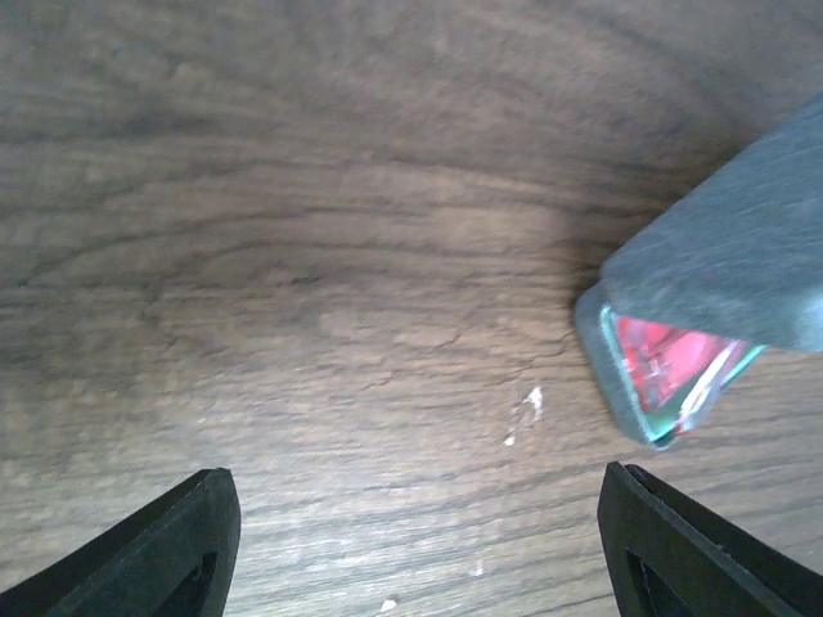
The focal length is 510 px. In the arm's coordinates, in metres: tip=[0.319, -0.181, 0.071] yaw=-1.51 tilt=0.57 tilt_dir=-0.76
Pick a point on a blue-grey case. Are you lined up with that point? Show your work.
Blue-grey case: pixel (722, 257)
Spot straight below the gripper: (331, 419)
Offset right in the image ≈ 0.096 m
Offset up in the image ≈ 0.047 m
Image right, in the arm's axes = (cos(yaw), sin(yaw)) = (cos(-1.51), sin(-1.51)) = (0.061, -0.998)
Image up, in the arm's axes = (-sin(yaw), cos(yaw)) = (0.998, 0.061)
Move = offset right × image right + offset up × image up = 0.096 × (0.061, -0.998) + 0.047 × (0.998, 0.061) = (0.053, -0.093) m
Target = tip + move = (0.319, -0.181) + (0.053, -0.093) = (0.372, -0.274) m
Length of the move = √(0.053² + (-0.093)²) = 0.107 m
Lined up (within 0.02 m)? 0.107 ≥ 0.02, so no
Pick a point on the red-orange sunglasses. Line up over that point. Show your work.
Red-orange sunglasses: pixel (661, 366)
Spot straight below the gripper: (331, 419)
Offset right in the image ≈ 0.121 m
Offset up in the image ≈ 0.010 m
Image right, in the arm's axes = (cos(yaw), sin(yaw)) = (cos(-1.51), sin(-1.51)) = (0.061, -0.998)
Image up, in the arm's axes = (-sin(yaw), cos(yaw)) = (0.998, 0.061)
Move = offset right × image right + offset up × image up = 0.121 × (0.061, -0.998) + 0.010 × (0.998, 0.061) = (0.017, -0.120) m
Target = tip + move = (0.319, -0.181) + (0.017, -0.120) = (0.336, -0.301) m
Length of the move = √(0.017² + (-0.120)²) = 0.121 m
Lined up before the move (within 0.02 m)? 0.121 ≥ 0.02, so no
